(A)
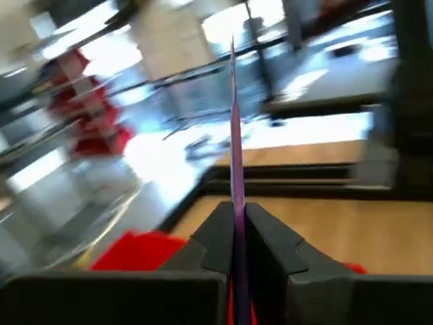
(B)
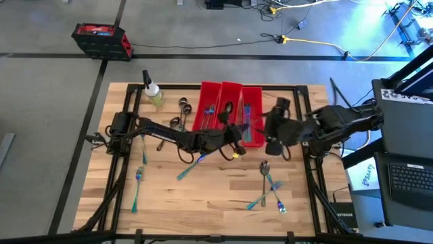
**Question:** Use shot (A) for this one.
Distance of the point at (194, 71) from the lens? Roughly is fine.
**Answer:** roughly 330 centimeters

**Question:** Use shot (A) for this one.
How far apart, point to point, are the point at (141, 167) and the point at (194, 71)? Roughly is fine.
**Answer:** roughly 134 centimeters

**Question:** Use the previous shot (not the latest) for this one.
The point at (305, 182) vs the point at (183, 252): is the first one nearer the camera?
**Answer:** no

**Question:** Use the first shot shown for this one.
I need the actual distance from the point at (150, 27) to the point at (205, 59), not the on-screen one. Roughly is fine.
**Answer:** roughly 70 centimeters

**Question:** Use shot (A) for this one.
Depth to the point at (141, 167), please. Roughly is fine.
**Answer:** roughly 365 centimeters

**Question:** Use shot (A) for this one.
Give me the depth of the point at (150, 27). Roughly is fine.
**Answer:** roughly 319 centimeters

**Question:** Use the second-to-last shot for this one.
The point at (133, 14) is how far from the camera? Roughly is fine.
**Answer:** roughly 317 centimeters

